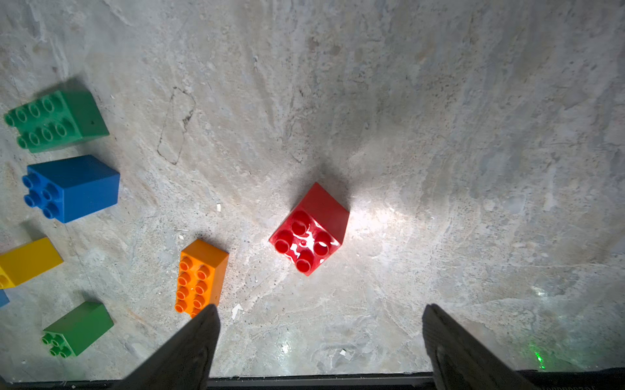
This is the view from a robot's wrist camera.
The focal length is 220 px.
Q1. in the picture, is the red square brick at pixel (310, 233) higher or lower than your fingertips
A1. higher

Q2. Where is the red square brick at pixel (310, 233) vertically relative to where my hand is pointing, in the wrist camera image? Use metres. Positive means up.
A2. 0.011

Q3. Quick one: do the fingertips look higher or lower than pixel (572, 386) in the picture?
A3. higher

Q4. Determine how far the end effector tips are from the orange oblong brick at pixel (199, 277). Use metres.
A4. 0.133

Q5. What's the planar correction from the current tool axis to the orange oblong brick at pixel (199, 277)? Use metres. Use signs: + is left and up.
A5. (0.100, -0.052)

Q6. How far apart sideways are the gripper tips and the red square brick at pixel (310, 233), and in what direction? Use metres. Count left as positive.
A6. 0.006

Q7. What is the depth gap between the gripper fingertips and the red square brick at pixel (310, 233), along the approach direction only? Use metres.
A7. 0.041

